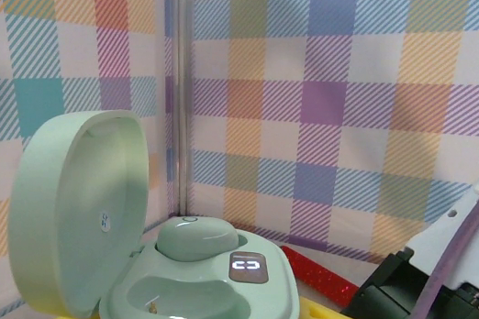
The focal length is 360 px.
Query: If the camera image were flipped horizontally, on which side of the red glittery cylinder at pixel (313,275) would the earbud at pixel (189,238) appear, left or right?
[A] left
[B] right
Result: B
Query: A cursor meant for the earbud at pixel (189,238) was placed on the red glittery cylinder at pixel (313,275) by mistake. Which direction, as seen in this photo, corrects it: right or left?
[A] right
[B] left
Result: B
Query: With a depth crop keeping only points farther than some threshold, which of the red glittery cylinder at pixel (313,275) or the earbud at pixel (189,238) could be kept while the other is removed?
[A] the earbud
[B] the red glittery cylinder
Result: B
